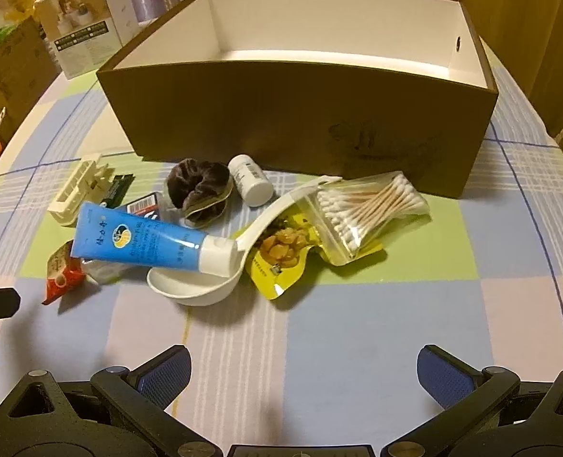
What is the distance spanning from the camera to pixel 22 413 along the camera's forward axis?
0.198 feet

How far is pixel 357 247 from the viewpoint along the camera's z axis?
25.7cm

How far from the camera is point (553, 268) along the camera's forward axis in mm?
239

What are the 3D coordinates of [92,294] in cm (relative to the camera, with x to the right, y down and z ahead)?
(-16.7, 5.4, 28.0)

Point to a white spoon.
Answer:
(206, 285)

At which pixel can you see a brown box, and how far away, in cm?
(301, 118), 27.6 cm

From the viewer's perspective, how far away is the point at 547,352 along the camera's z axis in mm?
201

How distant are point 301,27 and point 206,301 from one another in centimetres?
39.3

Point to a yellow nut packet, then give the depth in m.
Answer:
(282, 256), 0.255 m

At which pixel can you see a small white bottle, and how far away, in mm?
(251,180), 300 mm

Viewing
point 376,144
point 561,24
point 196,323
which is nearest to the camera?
point 196,323

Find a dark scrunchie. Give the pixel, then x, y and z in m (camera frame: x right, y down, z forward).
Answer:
[201, 185], at (-0.066, -0.036, 0.291)

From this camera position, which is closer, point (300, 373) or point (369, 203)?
point (300, 373)

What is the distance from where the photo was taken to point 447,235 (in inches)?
10.77

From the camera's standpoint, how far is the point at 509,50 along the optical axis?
0.645 metres

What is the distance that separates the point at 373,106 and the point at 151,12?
61.02 inches

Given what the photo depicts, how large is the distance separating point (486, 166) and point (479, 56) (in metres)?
0.116

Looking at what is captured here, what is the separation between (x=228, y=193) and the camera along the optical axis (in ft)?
0.982

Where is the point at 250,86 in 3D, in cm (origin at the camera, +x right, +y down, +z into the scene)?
(-2.5, -11.0, 26.1)

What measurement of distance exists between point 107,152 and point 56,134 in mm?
146

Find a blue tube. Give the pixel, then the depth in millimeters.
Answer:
(143,240), 252 millimeters

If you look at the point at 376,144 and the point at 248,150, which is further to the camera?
the point at 248,150

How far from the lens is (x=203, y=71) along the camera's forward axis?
259 millimetres
